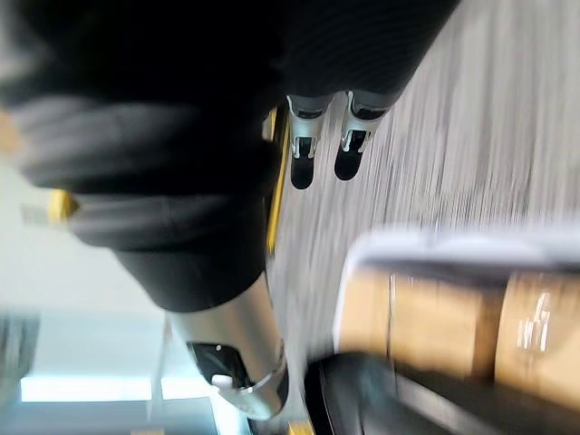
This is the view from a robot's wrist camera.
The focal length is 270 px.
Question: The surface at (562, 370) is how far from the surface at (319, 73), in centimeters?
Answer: I'd say 13.9 cm.

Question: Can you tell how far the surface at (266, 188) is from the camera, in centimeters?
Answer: I'd say 6.2 cm.

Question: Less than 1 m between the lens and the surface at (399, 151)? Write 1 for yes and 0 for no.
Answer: 1

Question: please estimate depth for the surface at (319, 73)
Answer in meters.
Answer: Roughly 0.066 m from the viewpoint.

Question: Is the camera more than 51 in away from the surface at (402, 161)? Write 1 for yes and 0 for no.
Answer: 0

